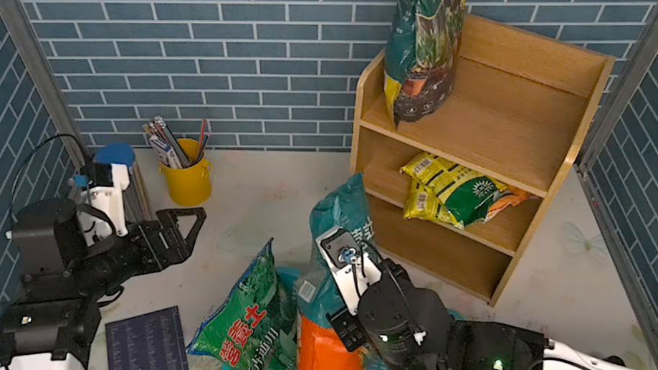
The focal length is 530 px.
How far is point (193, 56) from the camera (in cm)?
105.4
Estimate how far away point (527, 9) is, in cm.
98.5
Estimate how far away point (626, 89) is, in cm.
109.6
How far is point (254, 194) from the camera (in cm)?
116.8
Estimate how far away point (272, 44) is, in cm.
103.0
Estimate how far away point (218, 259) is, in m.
1.062
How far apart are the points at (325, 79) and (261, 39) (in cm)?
15.6
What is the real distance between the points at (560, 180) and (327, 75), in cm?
53.9
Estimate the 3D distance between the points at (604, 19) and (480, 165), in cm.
47.8
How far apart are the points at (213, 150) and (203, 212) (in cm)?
59.4
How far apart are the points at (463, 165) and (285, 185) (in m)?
0.506
